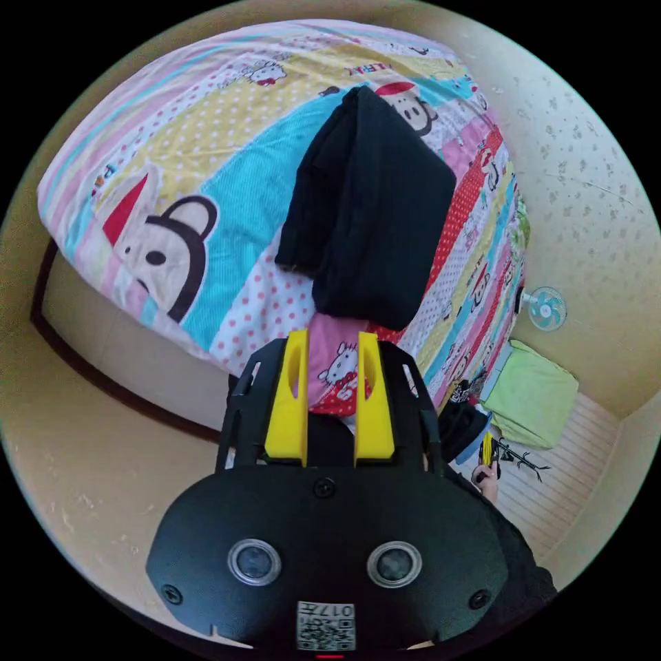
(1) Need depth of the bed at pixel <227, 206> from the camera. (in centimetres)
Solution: about 13.8 centimetres
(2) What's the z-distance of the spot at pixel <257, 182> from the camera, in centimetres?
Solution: about 14.2 centimetres
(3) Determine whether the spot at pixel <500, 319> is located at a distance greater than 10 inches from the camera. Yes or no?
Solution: yes
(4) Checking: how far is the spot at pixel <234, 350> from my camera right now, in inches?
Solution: about 7.6 inches
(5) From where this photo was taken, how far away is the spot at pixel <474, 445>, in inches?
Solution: about 27.3 inches
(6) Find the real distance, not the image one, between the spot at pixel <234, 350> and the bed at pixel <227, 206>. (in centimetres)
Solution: about 14.6 centimetres
